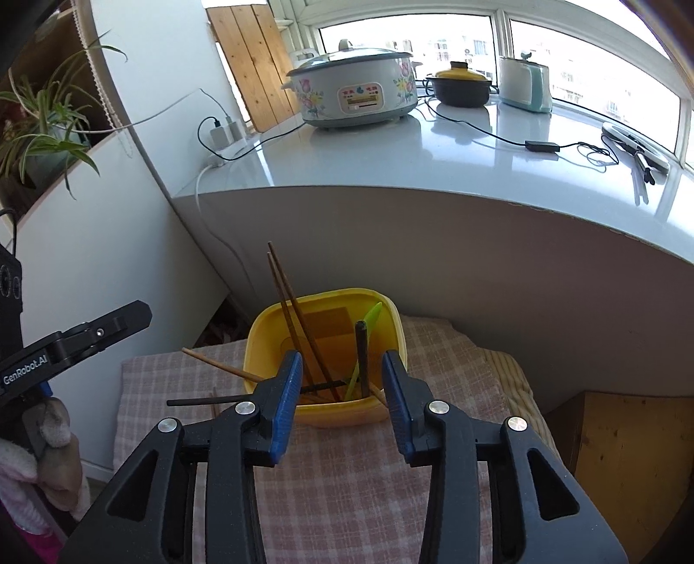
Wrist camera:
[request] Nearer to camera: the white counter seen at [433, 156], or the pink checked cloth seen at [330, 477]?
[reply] pink checked cloth
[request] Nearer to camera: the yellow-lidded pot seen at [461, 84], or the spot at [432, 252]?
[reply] spot at [432, 252]
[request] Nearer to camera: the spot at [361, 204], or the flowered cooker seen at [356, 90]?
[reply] spot at [361, 204]
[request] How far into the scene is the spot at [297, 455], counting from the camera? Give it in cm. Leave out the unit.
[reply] 28.2
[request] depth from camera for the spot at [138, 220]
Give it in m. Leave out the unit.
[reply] 0.412
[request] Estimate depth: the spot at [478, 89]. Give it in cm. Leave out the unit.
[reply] 44.3
